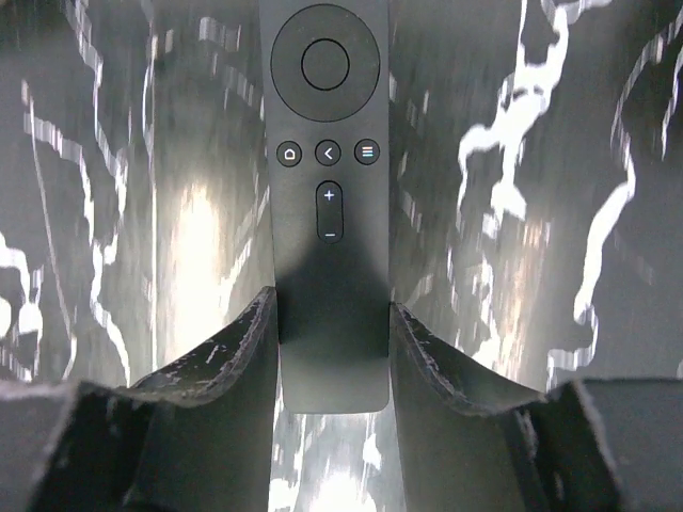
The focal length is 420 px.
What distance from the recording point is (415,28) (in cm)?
13.2

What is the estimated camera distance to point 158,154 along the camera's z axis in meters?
0.144

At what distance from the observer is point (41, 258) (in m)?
0.155

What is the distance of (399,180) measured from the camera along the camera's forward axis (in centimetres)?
14.5

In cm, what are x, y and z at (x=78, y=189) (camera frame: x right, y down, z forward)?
(-9.5, -2.5, 14.7)

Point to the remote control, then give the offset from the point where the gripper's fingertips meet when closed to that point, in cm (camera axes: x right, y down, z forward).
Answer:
(329, 204), offset (-0.3, -3.7, -2.2)

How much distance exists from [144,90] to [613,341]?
0.632ft

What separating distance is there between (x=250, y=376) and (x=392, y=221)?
0.275ft

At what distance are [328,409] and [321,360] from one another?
0.020 meters

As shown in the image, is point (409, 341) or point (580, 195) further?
point (580, 195)

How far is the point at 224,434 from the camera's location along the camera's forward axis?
6.0cm

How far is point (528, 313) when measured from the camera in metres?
0.157

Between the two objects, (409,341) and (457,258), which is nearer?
(409,341)

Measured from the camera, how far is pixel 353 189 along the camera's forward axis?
126mm

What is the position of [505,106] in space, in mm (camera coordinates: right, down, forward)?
(53, -51, 137)

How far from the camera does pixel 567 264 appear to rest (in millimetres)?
151

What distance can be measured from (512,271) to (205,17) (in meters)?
0.135
